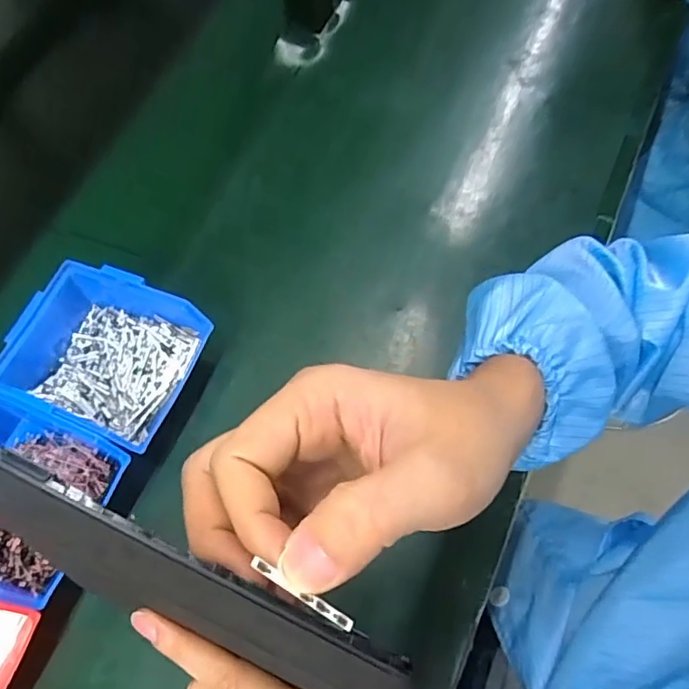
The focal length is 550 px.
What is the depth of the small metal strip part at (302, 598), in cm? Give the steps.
Edges: (251, 560), (353, 629)
Real span ~ 3.8 cm
Span in the image = sqrt((353 - 251)**2 + (629 - 560)**2) = 123 px
Distance from the camera = focal length * real span / span in the image = 550 * 3.8 / 123 = 17.0 cm
